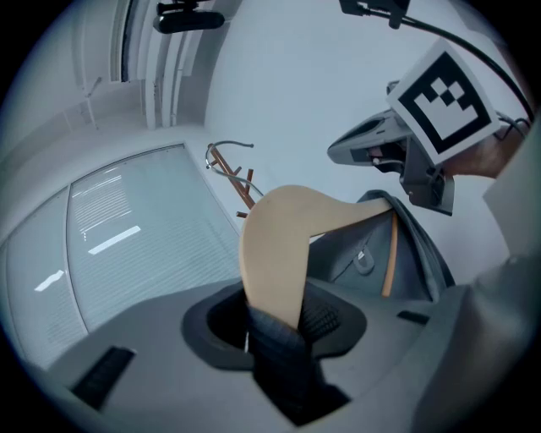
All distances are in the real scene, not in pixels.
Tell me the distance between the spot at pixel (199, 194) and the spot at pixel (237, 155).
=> ~35.3 centimetres.
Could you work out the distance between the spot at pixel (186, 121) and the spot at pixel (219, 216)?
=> ~96.4 centimetres.
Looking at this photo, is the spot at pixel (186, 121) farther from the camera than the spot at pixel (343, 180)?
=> Yes.
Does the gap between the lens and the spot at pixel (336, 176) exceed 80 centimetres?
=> No.
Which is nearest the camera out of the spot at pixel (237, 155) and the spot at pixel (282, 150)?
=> The spot at pixel (282, 150).
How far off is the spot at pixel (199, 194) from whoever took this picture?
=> ~67.6 centimetres.
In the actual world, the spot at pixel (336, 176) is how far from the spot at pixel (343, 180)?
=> ~3.7 centimetres.
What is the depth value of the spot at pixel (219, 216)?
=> ~67.8 centimetres.
